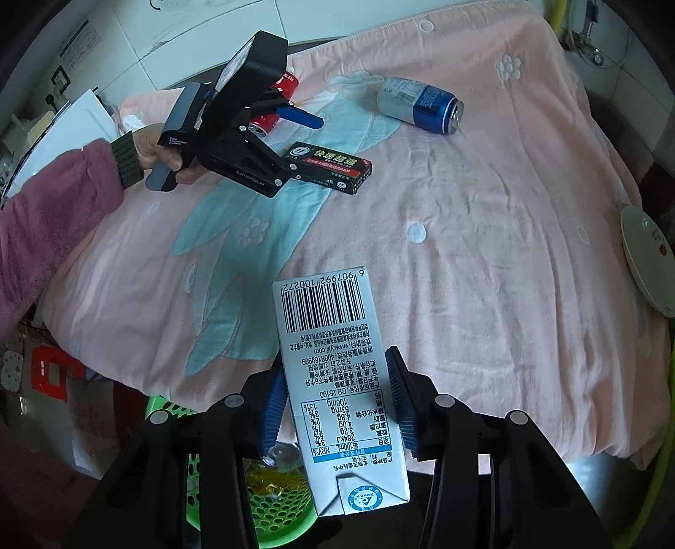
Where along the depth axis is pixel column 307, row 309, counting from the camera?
Around 10.2 cm.
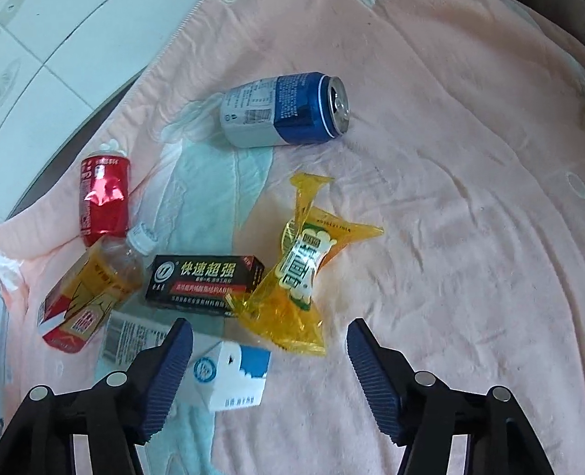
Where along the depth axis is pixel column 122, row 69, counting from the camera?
Around 26.2 cm.
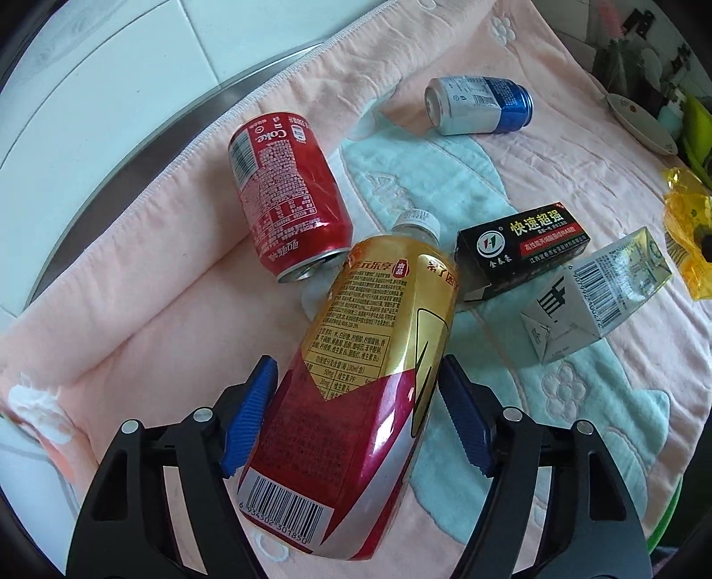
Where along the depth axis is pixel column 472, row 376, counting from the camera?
Around 15.1 cm.
